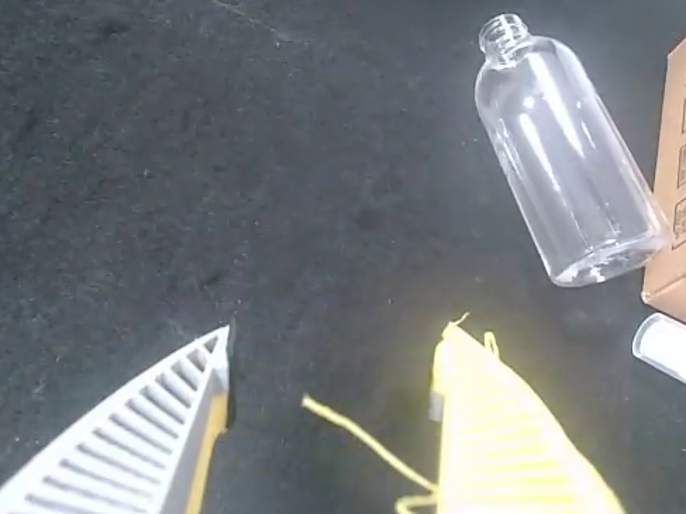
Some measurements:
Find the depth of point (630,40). 0.32 m
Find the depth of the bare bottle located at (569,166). 0.22 m
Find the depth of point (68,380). 0.19 m
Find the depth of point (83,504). 0.08 m
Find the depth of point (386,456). 0.20 m
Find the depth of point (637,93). 0.30 m
